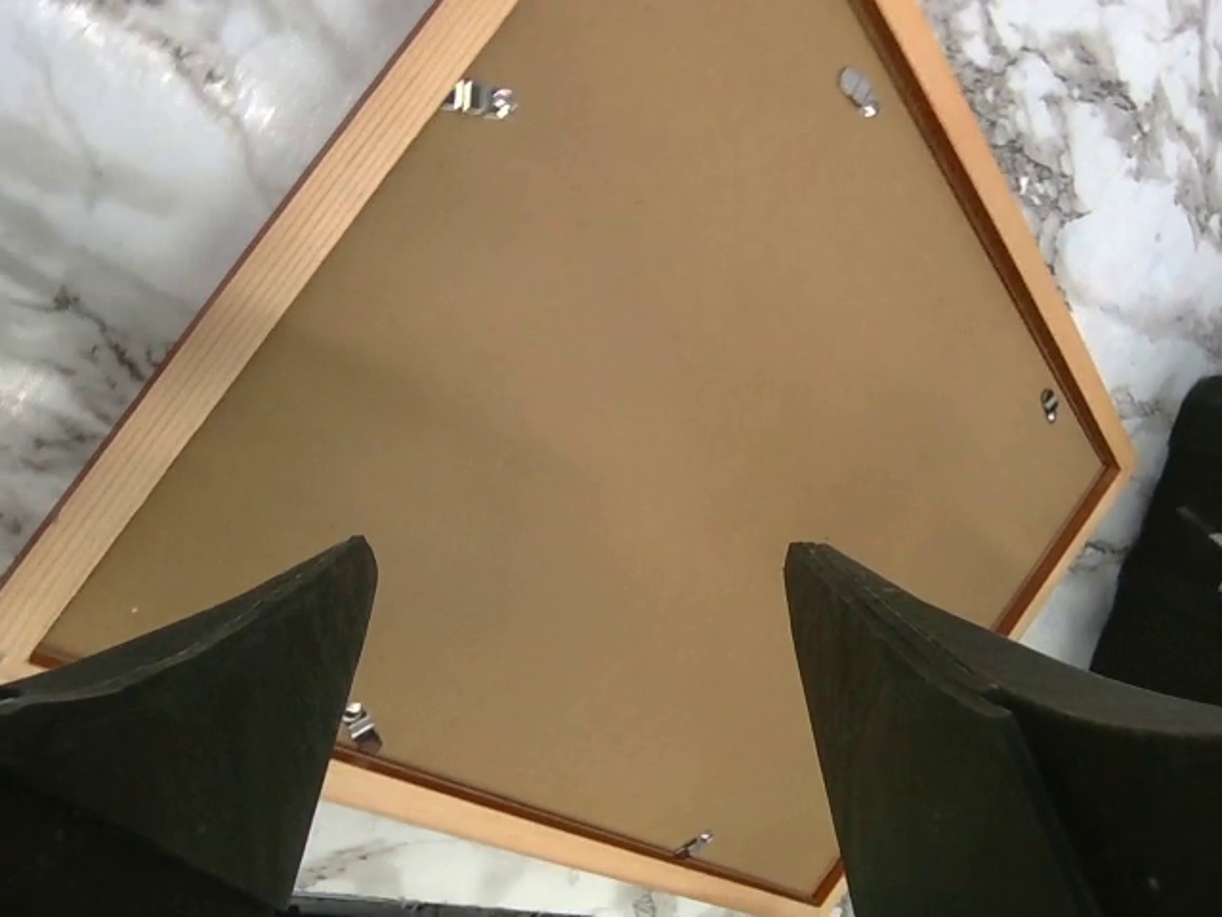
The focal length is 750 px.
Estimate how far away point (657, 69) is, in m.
0.23
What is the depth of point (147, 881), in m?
0.08
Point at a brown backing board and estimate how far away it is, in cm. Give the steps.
Pixel: (625, 344)
Edges: (425, 770), (905, 113)
Apparent size = √((905 − 425)² + (770 − 113)²) = 814 px
Physical size ≈ 30.2 cm
Depth = focal length × physical size / apparent size = 750 × 30.2 / 814 = 27.8 cm
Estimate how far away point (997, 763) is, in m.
0.07
